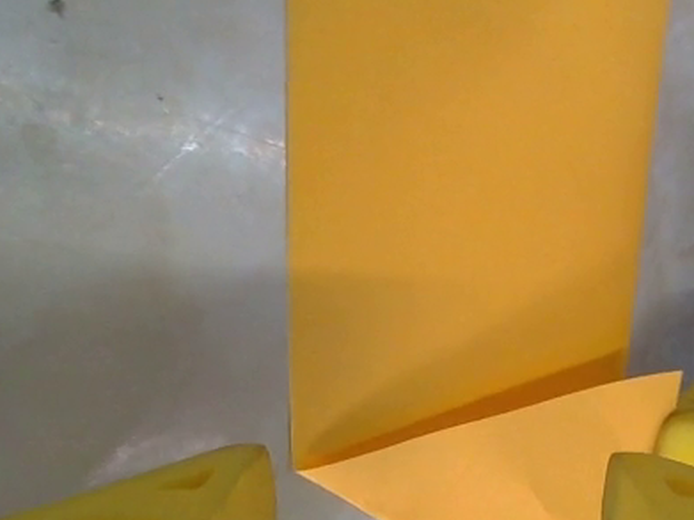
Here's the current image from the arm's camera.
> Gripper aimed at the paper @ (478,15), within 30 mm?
No
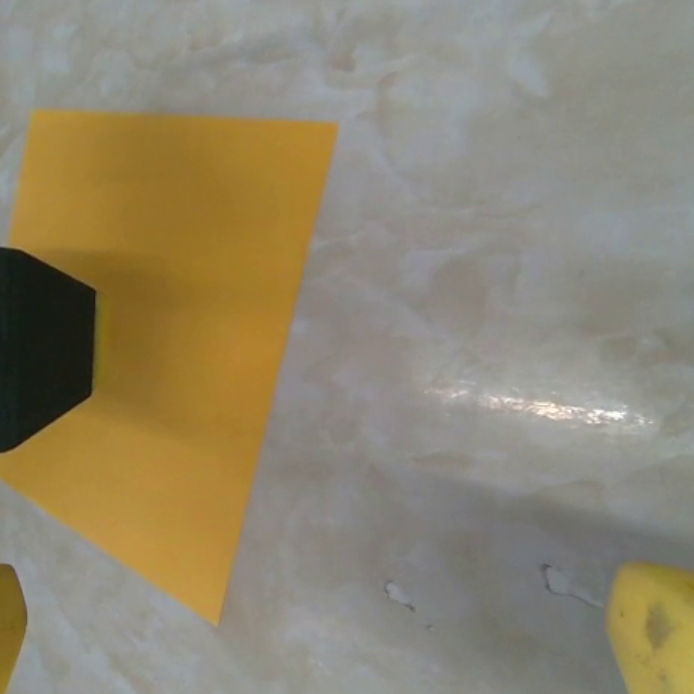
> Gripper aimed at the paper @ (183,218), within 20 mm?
No
